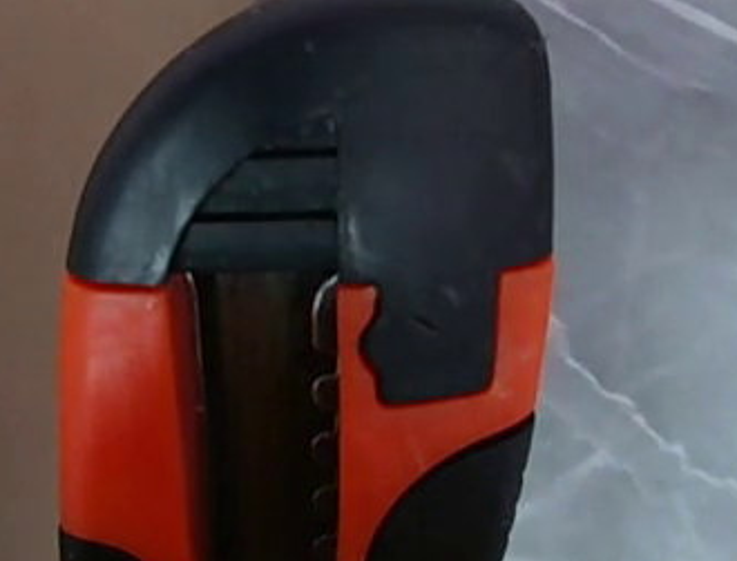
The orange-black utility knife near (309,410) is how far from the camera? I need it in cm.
From the lens, the orange-black utility knife near (309,410) is about 7.4 cm away.

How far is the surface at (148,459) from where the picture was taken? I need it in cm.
The range from the camera to the surface at (148,459) is 6.9 cm.

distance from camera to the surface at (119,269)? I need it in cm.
From the viewpoint of this photo, the surface at (119,269) is 6.5 cm away.

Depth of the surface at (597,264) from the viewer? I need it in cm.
In camera coordinates, the surface at (597,264) has a depth of 23.8 cm.

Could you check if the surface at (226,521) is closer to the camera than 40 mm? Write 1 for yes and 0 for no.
0

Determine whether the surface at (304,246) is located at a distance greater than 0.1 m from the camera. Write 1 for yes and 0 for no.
0

